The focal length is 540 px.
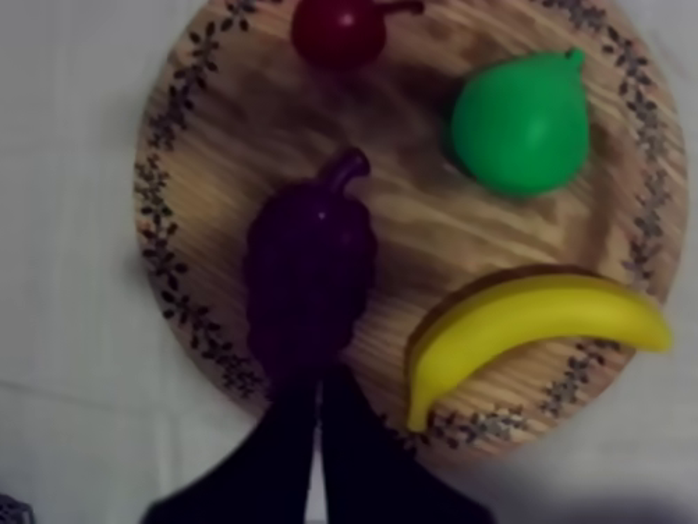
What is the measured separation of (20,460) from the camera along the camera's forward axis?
1.109 feet

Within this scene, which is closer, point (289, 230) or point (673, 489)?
point (289, 230)

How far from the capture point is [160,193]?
0.29m

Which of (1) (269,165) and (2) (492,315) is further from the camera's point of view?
(1) (269,165)

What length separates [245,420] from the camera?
30.9 centimetres

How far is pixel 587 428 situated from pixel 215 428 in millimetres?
223

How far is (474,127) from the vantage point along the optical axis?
0.751ft

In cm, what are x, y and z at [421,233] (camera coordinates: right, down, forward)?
(3.8, -1.5, 28.2)

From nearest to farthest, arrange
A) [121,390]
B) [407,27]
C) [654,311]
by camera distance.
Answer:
[654,311]
[407,27]
[121,390]

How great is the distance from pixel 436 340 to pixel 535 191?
87mm

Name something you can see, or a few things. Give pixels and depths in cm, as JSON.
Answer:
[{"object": "small red fruit", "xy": [337, 31], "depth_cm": 23.6}, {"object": "round wooden board", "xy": [190, 99], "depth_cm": 28.0}, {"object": "green pear", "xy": [521, 123], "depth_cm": 21.6}, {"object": "banana", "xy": [538, 328], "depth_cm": 24.5}]

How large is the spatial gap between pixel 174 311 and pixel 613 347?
9.68 inches

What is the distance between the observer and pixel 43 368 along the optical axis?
32.3 cm

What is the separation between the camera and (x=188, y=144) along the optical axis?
0.28 metres

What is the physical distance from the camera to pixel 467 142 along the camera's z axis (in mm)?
235

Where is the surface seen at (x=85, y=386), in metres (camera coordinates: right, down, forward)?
(-0.173, 0.082, 0.320)

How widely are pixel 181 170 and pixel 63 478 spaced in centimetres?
24.5

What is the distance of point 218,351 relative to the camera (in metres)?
0.29
